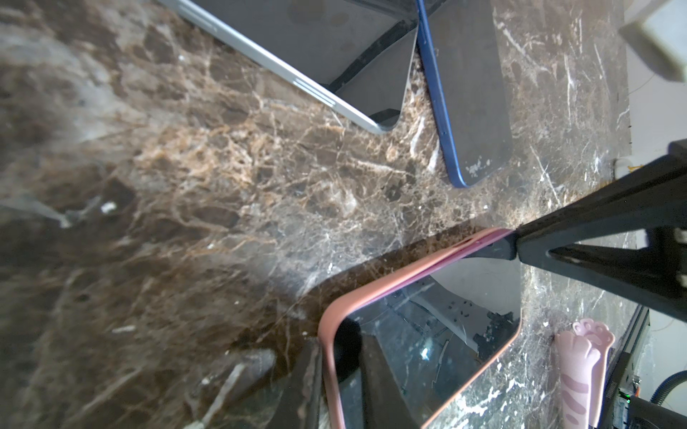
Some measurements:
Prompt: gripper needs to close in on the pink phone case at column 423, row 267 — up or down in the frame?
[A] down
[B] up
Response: [B]

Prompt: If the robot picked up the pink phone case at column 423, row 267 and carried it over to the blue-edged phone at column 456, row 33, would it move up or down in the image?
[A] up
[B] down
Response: [A]

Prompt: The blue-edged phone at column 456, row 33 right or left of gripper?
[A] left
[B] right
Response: [B]

